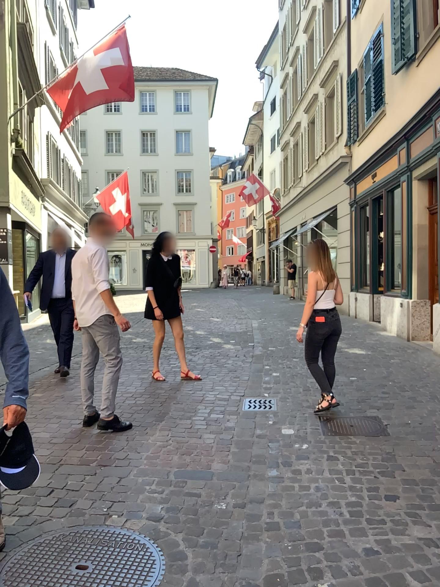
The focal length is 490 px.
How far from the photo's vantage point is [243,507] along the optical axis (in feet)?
8.91

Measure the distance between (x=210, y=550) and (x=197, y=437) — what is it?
1471 mm

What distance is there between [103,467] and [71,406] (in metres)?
1.51

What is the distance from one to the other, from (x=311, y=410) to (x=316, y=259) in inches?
54.1

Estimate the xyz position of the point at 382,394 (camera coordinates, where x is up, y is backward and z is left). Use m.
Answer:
(-0.99, -4.75, -1.56)

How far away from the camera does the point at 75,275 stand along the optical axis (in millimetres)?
3953

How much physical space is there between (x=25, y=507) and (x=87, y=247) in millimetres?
1951

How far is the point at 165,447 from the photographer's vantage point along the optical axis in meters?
3.58

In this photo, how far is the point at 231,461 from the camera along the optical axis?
3350 millimetres

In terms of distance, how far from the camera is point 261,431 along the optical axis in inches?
155

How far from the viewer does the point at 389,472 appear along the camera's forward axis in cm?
310

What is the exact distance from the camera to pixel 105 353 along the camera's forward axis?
157 inches

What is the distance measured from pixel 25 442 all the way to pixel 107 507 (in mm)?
1076

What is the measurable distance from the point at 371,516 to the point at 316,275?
226cm

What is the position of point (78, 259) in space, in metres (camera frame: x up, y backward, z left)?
(0.26, -3.91, 1.14)

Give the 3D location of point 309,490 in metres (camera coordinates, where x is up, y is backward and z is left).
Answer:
(-1.17, -2.89, -0.52)

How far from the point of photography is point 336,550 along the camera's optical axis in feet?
7.46

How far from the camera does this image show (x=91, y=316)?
13.1ft
